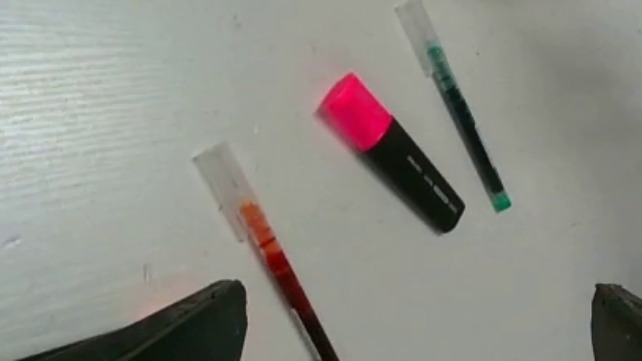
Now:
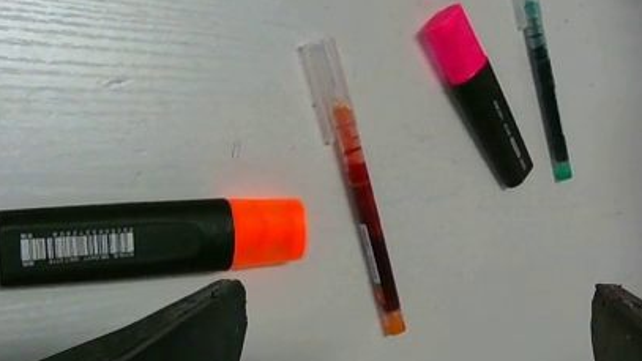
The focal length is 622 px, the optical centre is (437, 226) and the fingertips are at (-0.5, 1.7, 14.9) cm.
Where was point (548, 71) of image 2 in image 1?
[465, 110]
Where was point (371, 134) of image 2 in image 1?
[285, 220]
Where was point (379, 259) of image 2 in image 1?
[316, 337]
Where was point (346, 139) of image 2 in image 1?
[258, 233]
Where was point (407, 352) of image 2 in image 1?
out of view
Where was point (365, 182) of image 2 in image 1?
[286, 268]
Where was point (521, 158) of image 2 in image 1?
[449, 203]
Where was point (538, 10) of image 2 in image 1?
[442, 53]
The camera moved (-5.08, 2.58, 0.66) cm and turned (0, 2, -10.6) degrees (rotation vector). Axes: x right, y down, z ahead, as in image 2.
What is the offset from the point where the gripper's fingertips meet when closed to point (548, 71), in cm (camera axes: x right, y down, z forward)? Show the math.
Same point in image 1: (465, 110)
Lens distortion: small
With the camera's turn undone = (465, 110) rotated by (0, -2, 10.6) degrees = (464, 115)
Disparity in x = 464 - 548 = -84 px
Pixels from centre = 464 - 437 = 27 px
Depth = (focal length · move right - pixels from centre · move ahead) / disparity = (622 · (-5.08) - 27 · 0.66) / (-84) = (-3159.76 - 17.82) / (-84) = -3177.58 / (-84) = 37.8 cm
Right of the camera = (x - centre x) · depth / focal length = (548 - 437) · 37.8 / 622 = 6.7 cm
Down from the camera = (y - centre y) · depth / focal length = (71 - 226) · 37.8 / 622 = -9.4 cm
From the fingertips = (right, down, depth) - fingertips = (6.7, -9.4, 37.8) - (-0.5, 1.7, 14.9) = (7.2, -11.1, 22.9) cm
Is that point where the fingertips would close? no
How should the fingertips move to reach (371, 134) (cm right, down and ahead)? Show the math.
Same point in image 1: (285, 220)
Lens distortion: small
With the camera's turn undone = (285, 220) rotated by (0, -2, 10.6) degrees = (266, 190)
Disparity in x = 266 - 371 = -105 px
Pixels from centre = 266 - 437 = -171 px
Depth = (focal length · move right - pixels from centre · move ahead) / disparity = (622 · (-5.08) - (-171) · 0.66) / (-105) = (-3159.76 - (-112.86)) / (-105) = -3046.9 / (-105) = 29.0 cm
Right of the camera = (x - centre x) · depth / focal length = (371 - 437) · 29.0 / 622 = -3.1 cm
Down from the camera = (y - centre y) · depth / focal length = (134 - 226) · 29.0 / 622 = -4.3 cm
From the fingertips = (right, down, depth) - fingertips = (-3.1, -4.3, 29.0) - (-0.5, 1.7, 14.9) = (-2.6, -6.0, 14.1) cm
Is that point where the fingertips would close? no
